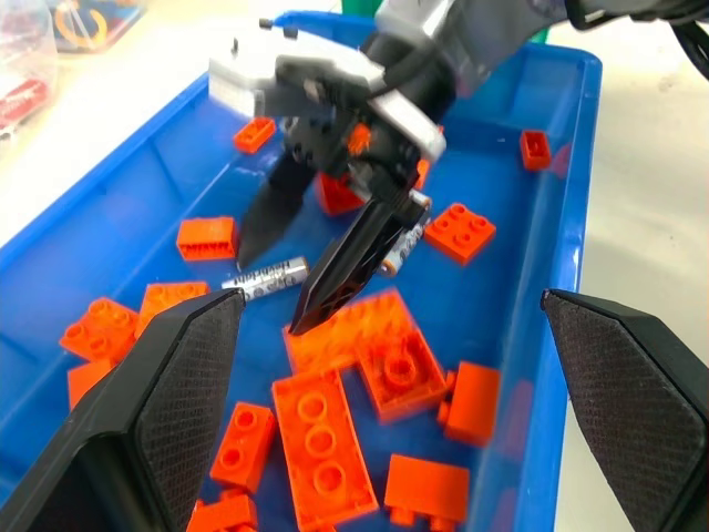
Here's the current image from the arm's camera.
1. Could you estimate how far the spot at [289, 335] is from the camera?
Roughly 21.2 centimetres
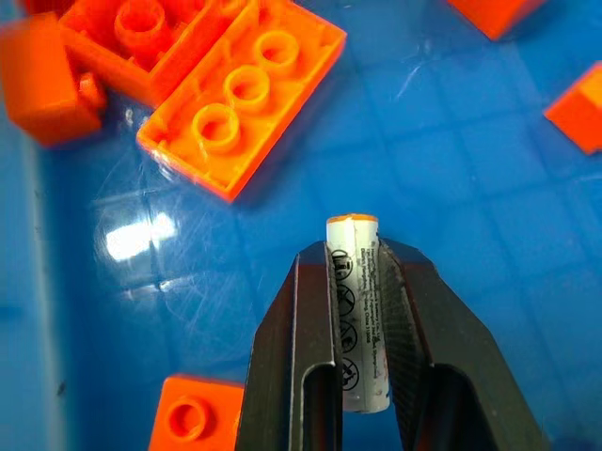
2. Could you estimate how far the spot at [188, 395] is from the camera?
Roughly 9.1 centimetres
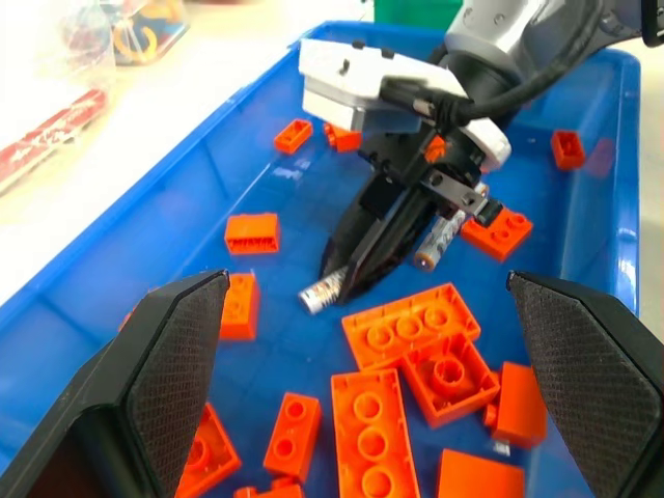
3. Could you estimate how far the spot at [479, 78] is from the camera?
Roughly 19.4 centimetres
